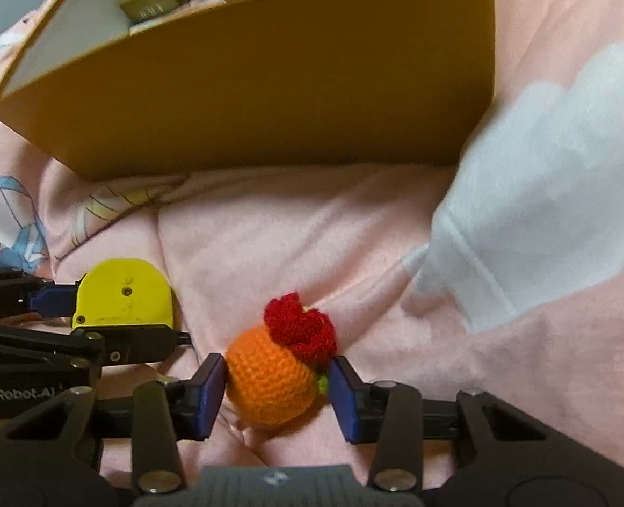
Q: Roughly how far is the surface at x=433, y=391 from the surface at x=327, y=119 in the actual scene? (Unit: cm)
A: around 13.0 cm
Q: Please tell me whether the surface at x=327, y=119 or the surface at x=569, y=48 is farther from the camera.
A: the surface at x=327, y=119
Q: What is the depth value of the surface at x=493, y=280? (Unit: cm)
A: around 13.4 cm
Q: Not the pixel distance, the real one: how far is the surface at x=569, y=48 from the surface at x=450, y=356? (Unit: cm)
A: around 12.4 cm
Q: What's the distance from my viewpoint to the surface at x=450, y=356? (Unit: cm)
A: around 12.5 cm
